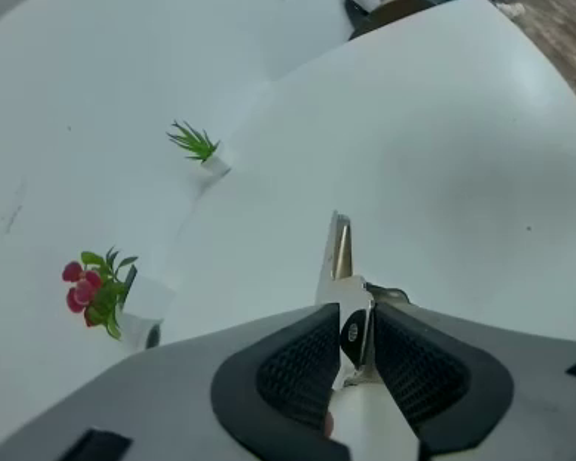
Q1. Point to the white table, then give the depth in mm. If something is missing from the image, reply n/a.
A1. (471,160), 128 mm

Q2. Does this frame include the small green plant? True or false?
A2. true

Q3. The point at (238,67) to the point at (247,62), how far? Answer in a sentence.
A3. The Euclidean distance from the point at (238,67) to the point at (247,62) measures 41 mm.

